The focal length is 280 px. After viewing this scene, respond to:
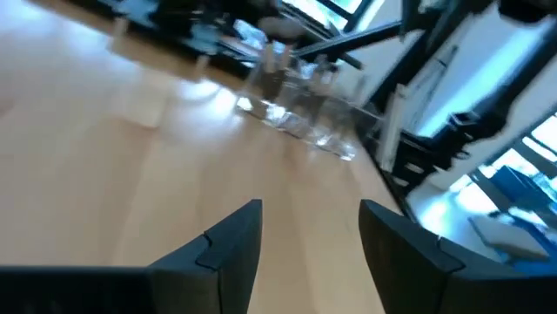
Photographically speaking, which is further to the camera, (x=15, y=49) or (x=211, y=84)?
(x=211, y=84)

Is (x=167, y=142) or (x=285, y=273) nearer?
(x=285, y=273)

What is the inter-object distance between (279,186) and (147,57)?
0.760 feet

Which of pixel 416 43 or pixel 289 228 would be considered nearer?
pixel 289 228

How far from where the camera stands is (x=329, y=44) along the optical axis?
438mm

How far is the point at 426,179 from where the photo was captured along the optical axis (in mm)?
627

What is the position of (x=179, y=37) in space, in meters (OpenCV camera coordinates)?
(-0.140, -0.168, 0.384)

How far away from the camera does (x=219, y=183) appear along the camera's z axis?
0.258m

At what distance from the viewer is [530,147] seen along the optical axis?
7.684 ft

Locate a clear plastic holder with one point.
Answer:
[296,122]

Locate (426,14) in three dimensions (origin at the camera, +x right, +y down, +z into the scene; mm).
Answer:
(217, -217, 418)

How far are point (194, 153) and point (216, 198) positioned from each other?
5.4cm

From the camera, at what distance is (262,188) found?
284mm

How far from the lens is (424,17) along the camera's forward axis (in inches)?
16.51

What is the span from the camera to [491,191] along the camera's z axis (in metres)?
2.440

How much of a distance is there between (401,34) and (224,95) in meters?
0.286

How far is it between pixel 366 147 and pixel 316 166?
0.163 meters

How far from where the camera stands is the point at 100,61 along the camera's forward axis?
0.295 m
